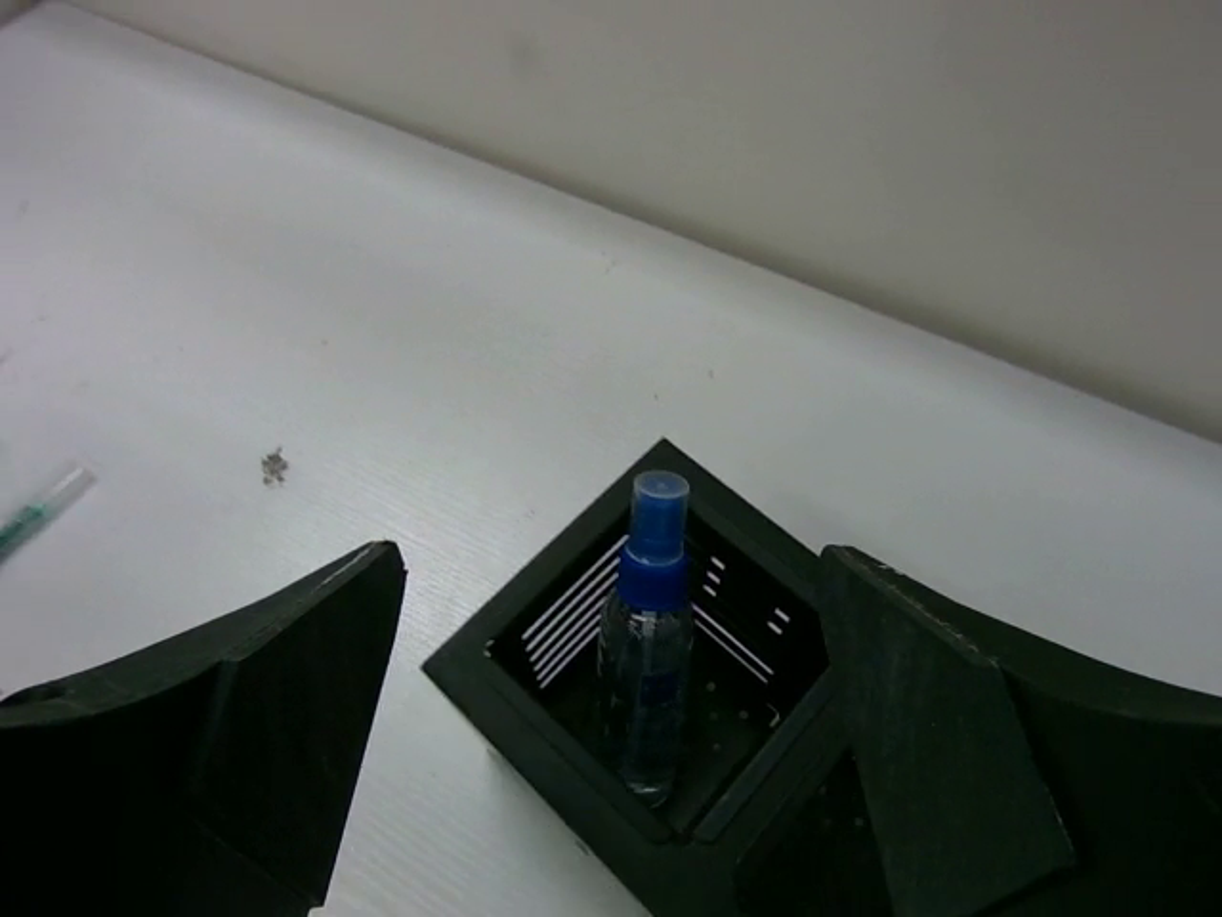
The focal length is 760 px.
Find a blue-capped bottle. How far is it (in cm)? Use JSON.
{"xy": [646, 616], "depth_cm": 24.0}
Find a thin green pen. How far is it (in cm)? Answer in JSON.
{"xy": [48, 505], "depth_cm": 38.5}
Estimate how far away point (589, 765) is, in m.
0.200
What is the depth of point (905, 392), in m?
0.418
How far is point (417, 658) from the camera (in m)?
0.344
